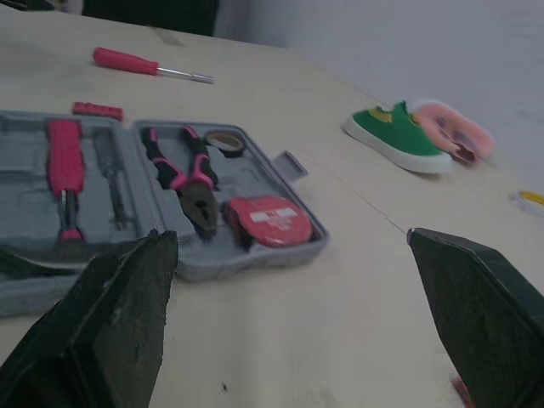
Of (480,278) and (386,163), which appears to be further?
(386,163)

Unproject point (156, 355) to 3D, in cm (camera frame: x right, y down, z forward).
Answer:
(-2.7, 3.5, 7.9)

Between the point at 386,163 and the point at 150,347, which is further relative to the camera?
the point at 386,163

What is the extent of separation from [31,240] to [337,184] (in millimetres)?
286

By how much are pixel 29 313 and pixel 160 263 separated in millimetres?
126

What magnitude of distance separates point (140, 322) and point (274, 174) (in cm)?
25.7

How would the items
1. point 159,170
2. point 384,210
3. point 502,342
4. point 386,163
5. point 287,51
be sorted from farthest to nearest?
1. point 287,51
2. point 386,163
3. point 384,210
4. point 159,170
5. point 502,342

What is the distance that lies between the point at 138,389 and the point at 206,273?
142 mm

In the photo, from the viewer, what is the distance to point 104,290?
0.06 metres

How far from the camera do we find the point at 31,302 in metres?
0.16

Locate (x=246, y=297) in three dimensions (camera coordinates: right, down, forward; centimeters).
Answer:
(-1.6, 5.8, 21.0)

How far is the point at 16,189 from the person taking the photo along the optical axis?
0.715 feet

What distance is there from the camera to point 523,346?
5.7 cm

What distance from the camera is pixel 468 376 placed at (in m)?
0.07

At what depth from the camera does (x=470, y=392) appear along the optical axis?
0.07 m

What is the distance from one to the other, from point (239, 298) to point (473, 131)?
568mm

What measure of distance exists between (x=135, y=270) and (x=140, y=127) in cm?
28.5

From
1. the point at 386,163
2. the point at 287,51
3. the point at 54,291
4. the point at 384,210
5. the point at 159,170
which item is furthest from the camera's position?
the point at 287,51

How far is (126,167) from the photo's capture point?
0.26 m

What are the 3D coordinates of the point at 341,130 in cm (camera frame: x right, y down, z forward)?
(11.2, -12.2, 53.7)

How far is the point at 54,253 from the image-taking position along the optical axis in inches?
7.21

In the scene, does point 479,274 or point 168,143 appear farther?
point 168,143

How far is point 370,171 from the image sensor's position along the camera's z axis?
0.44 metres
